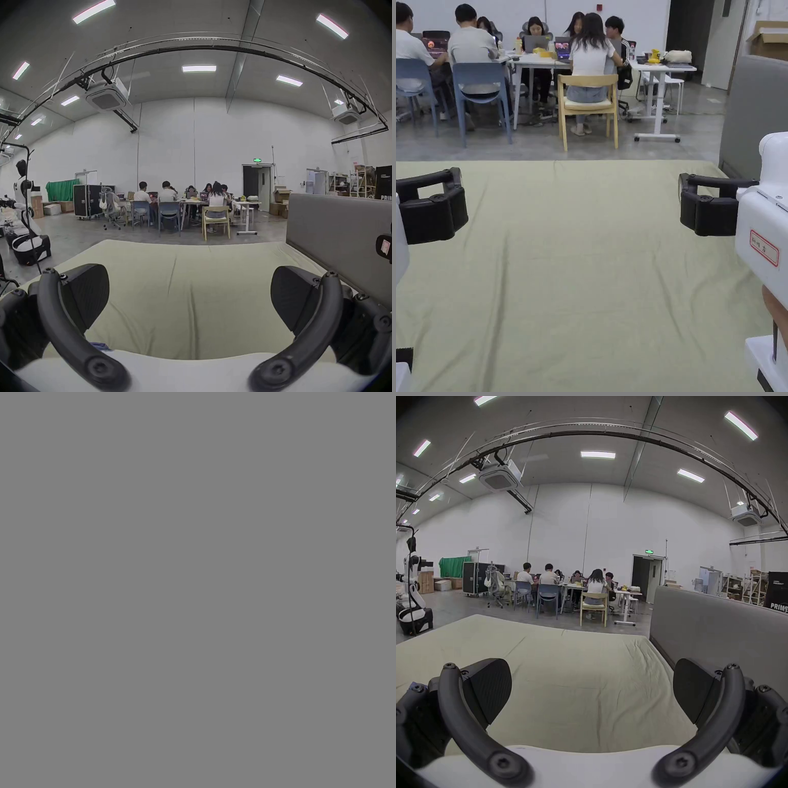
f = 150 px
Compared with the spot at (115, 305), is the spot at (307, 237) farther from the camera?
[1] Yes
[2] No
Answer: 1
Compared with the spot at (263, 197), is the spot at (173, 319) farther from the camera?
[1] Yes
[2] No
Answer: 2
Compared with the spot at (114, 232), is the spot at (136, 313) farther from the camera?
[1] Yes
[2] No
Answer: 2
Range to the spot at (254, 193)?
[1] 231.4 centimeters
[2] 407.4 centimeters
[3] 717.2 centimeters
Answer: 3
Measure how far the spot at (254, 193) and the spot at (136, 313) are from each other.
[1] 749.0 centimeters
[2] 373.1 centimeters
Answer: 1
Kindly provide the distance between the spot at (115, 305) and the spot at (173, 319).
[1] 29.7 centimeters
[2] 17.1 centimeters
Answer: 1
